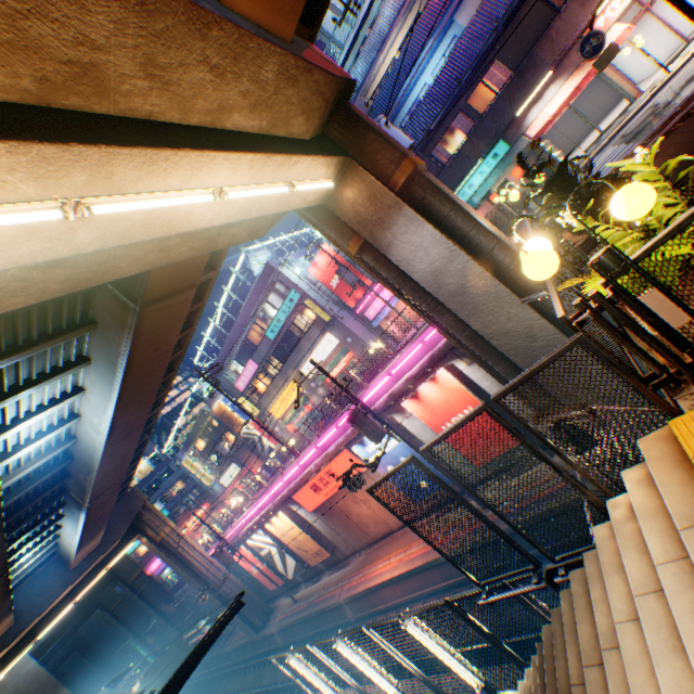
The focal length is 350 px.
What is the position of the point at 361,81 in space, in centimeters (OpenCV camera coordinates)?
(98, -1781, 2331)

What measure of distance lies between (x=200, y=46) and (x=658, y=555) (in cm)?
743

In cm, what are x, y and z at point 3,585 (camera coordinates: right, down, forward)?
(-1494, 1036, 1510)

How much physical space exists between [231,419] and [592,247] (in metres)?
43.0

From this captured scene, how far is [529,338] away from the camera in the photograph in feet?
33.0

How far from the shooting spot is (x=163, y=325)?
1087cm

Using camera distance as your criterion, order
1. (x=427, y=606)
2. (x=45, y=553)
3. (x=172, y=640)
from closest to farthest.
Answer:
(x=427, y=606)
(x=172, y=640)
(x=45, y=553)

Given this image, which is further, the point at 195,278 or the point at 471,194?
the point at 471,194

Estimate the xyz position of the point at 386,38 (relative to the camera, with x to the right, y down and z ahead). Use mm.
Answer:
(2479, -19323, 21734)

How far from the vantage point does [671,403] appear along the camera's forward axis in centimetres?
349

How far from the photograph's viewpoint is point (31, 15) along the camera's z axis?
3137 millimetres

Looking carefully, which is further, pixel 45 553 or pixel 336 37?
pixel 336 37

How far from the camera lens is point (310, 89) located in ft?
23.8

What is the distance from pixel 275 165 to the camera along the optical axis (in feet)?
22.8

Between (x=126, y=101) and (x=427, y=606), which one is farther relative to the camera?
(x=427, y=606)

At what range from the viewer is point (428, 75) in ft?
68.4

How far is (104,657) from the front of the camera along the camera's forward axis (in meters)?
66.6

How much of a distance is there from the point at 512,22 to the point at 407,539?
2705 cm

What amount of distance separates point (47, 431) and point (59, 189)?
12423 millimetres

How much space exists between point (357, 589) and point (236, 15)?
23.6 meters

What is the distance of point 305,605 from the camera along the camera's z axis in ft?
78.5

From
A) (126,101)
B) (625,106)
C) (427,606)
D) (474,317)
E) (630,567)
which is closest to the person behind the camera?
(630,567)

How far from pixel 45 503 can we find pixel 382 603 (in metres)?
17.5
